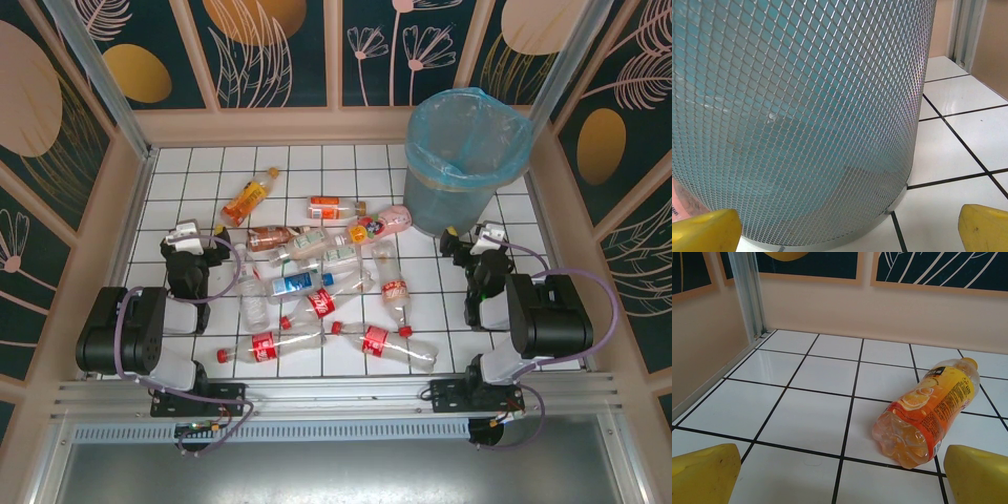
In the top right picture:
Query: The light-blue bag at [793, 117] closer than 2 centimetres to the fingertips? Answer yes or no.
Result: no
